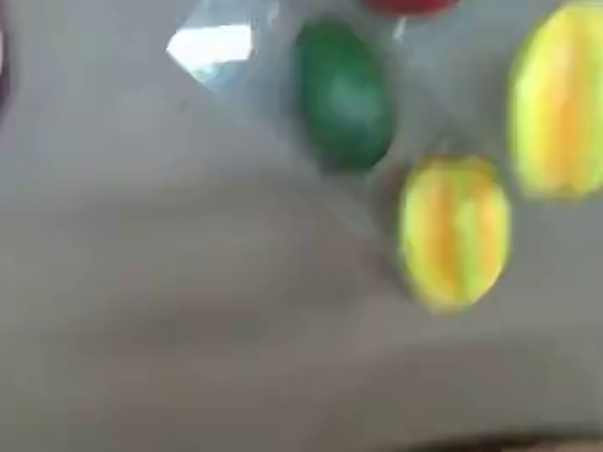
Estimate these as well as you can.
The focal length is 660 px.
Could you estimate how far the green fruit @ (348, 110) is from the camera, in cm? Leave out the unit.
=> 40.1
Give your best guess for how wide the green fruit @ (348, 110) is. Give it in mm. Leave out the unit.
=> 52
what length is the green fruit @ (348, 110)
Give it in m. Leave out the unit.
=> 0.096
